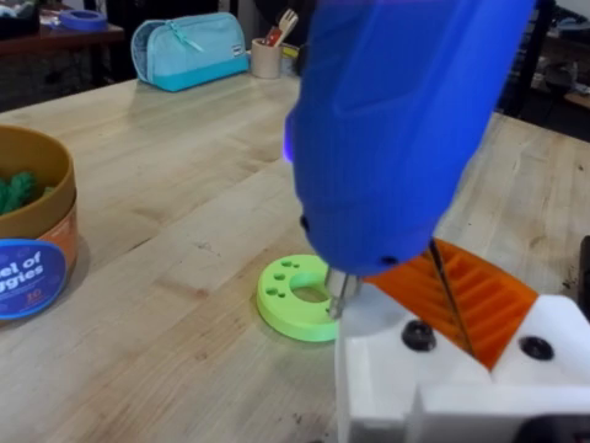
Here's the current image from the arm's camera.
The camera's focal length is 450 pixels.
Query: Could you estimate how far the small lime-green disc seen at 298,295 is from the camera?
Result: 369mm, roughly.
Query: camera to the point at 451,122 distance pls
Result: Maybe 72mm.
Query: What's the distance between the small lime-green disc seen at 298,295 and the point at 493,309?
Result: They're about 269mm apart.
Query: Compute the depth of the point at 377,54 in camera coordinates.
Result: That's 69mm.
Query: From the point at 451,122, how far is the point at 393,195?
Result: I'd say 16mm.
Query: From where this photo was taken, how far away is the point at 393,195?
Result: Around 80mm.
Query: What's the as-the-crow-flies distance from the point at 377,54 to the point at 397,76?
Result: They're about 5mm apart.
